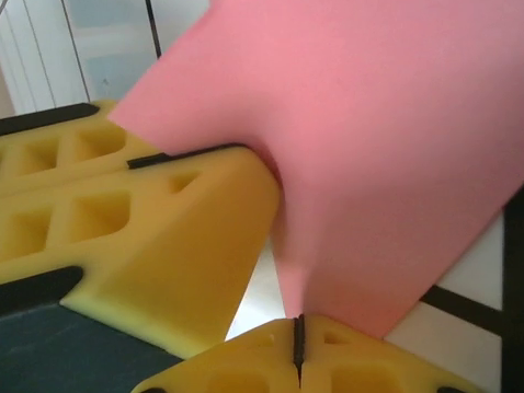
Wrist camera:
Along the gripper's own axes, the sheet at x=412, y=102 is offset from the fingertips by 1.4 cm to the right, 5.7 cm up and 1.3 cm back.
